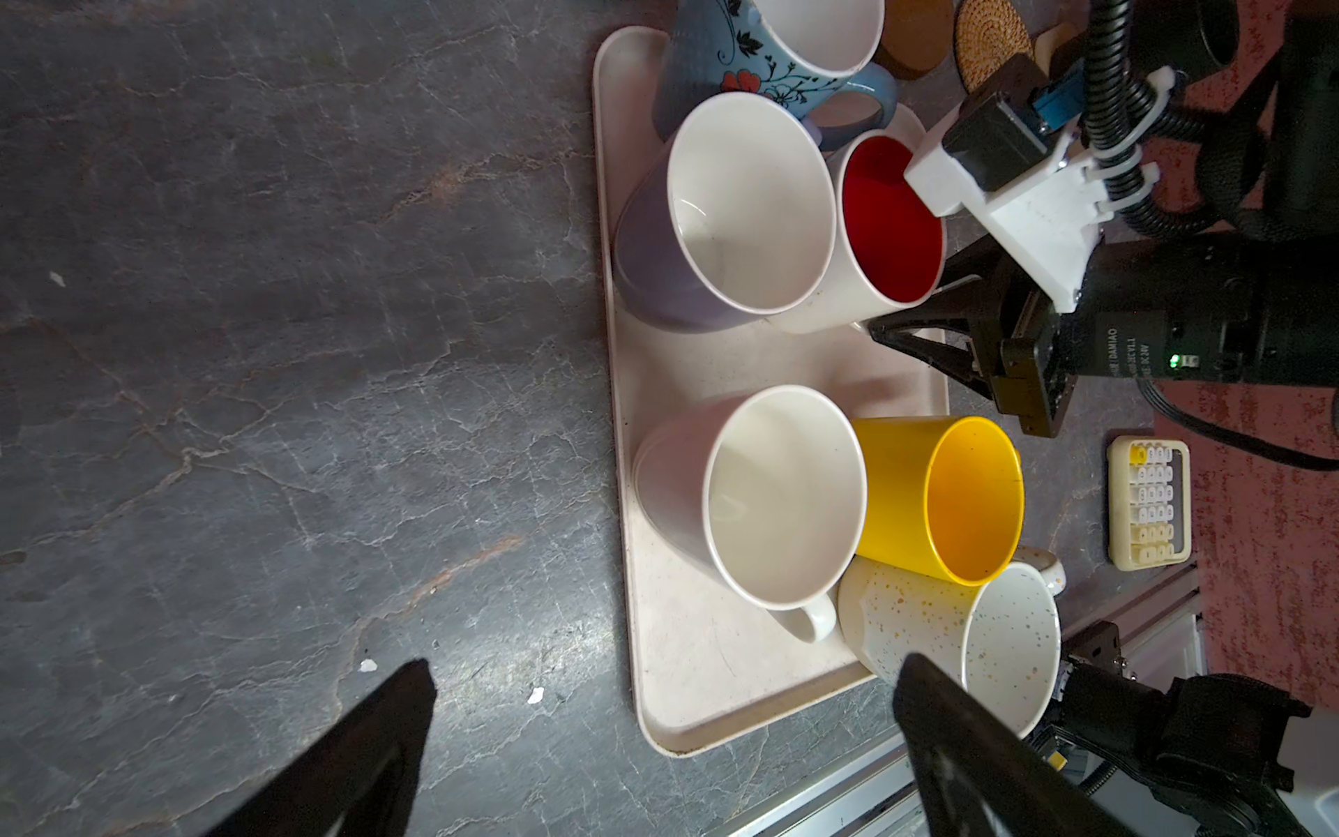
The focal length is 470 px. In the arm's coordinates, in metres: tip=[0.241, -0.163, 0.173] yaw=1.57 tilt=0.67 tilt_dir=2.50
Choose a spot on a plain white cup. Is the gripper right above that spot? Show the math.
Plain white cup: at (764, 434)
Spot straight below the gripper: (529, 536)
Gap right in the picture ≈ 0.103 m
Gap up in the picture ≈ 0.049 m
Picture right, in the arm's axes = (cos(yaw), sin(yaw)) = (cos(1.57), sin(1.57)) = (0.001, 1.000)
Picture up, in the arm's axes = (-sin(yaw), cos(yaw)) = (-1.000, 0.001)
Move = gap right · picture right + gap up · picture up = 0.103 · (0.001, 1.000) + 0.049 · (-1.000, 0.001) = (-0.049, 0.103) m
New position = tip + move = (0.241, -0.163) + (-0.049, 0.103) = (0.192, -0.060) m
Length of the move = √((-0.049)² + 0.103²) = 0.114 m
Lined up (within 0.02 m)? 0.114 ≥ 0.02, so no
